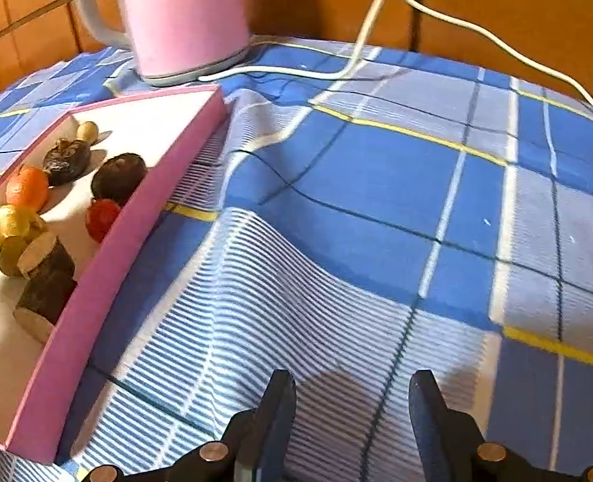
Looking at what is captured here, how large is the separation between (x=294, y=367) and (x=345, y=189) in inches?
5.01

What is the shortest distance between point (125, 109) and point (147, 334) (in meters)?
0.251

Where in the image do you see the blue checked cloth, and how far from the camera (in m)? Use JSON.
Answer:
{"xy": [482, 250], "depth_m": 0.195}

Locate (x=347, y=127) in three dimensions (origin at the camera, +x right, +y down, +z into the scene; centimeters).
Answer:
(3.9, -9.2, 29.1)

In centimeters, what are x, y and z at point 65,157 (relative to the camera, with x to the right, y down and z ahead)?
(-19.4, -7.3, 26.6)

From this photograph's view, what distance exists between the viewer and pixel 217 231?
0.198m

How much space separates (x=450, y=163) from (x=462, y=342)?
0.148m

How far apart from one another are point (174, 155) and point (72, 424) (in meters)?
0.172

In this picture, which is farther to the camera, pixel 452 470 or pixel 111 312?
pixel 111 312

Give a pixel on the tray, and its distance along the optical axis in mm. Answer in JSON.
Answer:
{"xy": [71, 305], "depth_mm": 146}

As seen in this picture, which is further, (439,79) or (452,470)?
(439,79)

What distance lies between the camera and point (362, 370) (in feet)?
0.490

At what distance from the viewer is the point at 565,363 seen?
140 millimetres

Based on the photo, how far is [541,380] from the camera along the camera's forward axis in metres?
0.136

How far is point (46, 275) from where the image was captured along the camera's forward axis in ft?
0.497

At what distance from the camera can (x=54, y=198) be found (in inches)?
10.36

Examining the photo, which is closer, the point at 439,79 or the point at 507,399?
the point at 507,399

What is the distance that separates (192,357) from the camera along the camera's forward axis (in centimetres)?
15.8

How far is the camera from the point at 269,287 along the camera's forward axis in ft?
0.522
